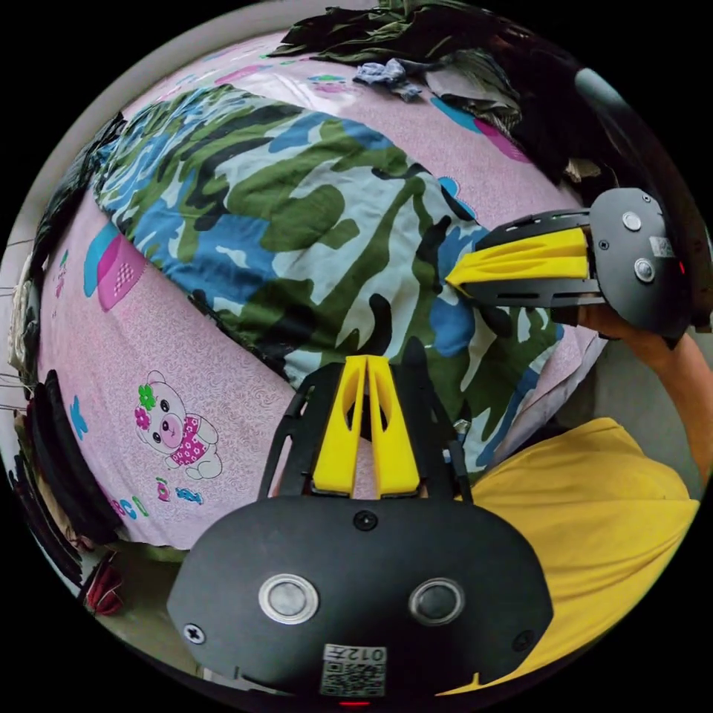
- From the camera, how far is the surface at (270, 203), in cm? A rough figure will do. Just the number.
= 14
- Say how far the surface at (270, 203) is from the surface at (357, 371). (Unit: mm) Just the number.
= 168
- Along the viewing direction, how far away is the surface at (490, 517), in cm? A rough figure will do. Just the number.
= 4
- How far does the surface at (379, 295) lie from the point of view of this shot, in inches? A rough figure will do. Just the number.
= 6
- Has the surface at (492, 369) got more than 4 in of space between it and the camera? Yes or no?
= yes
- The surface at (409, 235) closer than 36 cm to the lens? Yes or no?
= yes
